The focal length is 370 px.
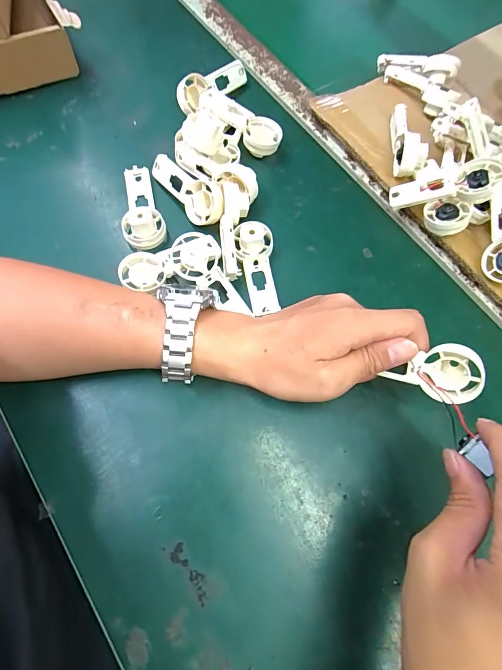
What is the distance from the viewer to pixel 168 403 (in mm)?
304

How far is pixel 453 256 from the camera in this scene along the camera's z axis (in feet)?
1.168

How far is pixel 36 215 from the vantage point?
1.508ft

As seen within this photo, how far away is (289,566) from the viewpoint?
0.268 meters

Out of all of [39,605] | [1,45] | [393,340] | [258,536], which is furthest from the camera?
[1,45]

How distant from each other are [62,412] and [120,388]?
49mm

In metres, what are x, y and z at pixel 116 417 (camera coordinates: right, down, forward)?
(-0.109, 0.067, 0.299)

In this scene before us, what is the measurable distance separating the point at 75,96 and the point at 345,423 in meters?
0.457

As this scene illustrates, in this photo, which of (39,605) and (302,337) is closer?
(302,337)

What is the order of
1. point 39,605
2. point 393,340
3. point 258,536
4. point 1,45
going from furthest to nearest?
point 1,45 → point 39,605 → point 258,536 → point 393,340

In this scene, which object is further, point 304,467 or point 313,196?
point 313,196

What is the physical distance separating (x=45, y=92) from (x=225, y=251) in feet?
1.002

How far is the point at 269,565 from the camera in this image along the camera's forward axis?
269 mm

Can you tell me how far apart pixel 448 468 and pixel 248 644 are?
18.1cm

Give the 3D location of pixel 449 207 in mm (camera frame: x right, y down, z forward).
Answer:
(180, -116, 335)

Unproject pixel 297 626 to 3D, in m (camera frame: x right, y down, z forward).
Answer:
(0.032, 0.201, 0.255)

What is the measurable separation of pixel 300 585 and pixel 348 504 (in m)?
0.066

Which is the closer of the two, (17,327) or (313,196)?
(17,327)

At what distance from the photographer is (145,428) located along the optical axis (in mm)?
299

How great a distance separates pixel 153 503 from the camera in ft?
0.922

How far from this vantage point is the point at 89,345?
0.265 m

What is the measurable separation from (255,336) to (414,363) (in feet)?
0.372

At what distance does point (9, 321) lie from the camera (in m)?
0.252
